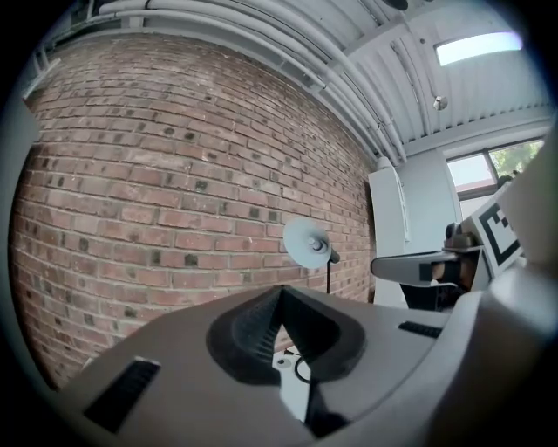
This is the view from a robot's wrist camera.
Depth comparison of the point at [289, 329] and the point at [284, 170]: the farther is the point at [284, 170].
Weighing the point at [303, 162] against the point at [354, 182] for camera distance, the nearer is the point at [303, 162].
The distance of the point at [200, 141] from the point at [278, 162] is about 34.0 centimetres.
Going straight from the point at [303, 162] to the point at [289, 329] covers 74.0 centimetres.
Looking through the camera, the point at [200, 141] is about 38.2 centimetres away.
The point at [278, 162] lies at roughly 57.8 centimetres from the camera.
The 3D distance between the point at [284, 170] and the point at [347, 261] comes to 71.7 centimetres.
